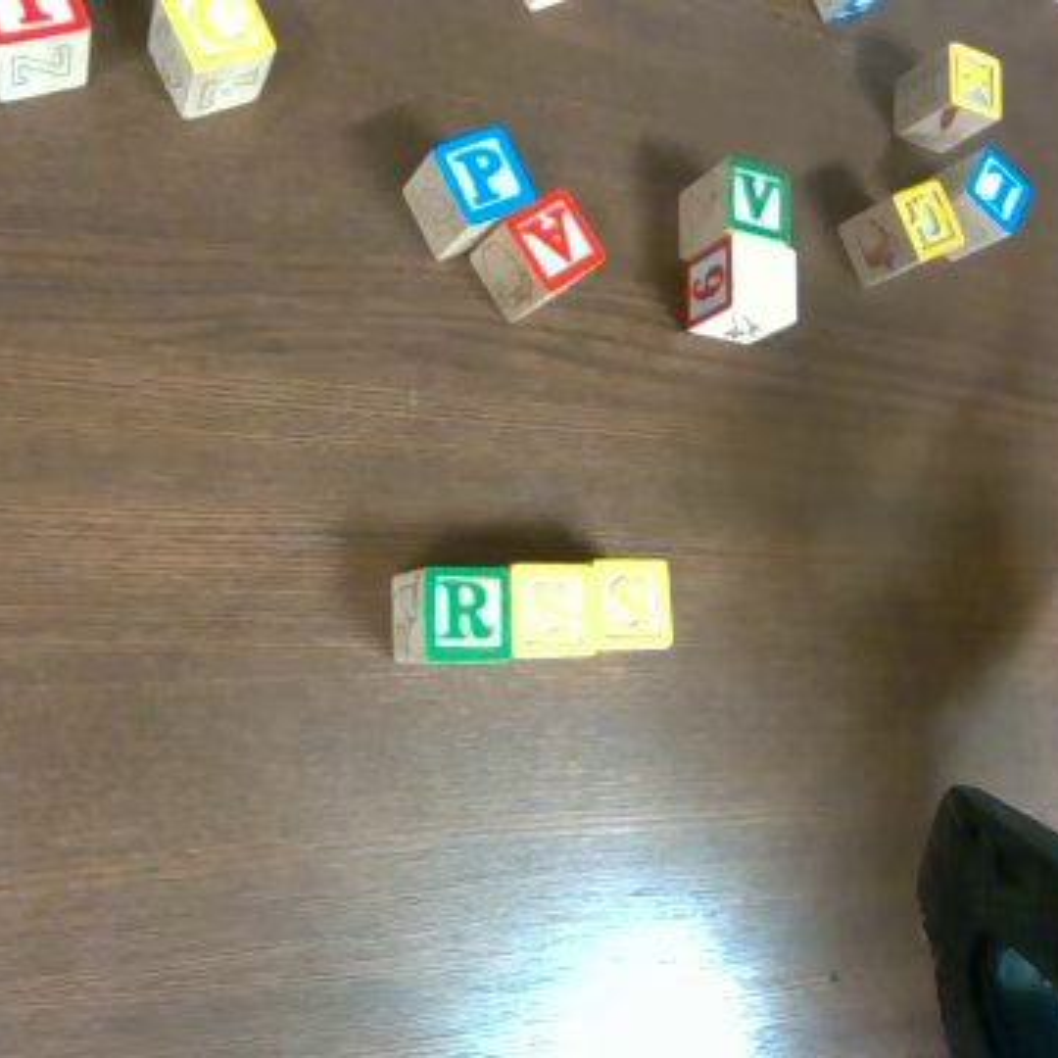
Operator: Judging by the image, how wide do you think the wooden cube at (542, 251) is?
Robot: 4.1 cm
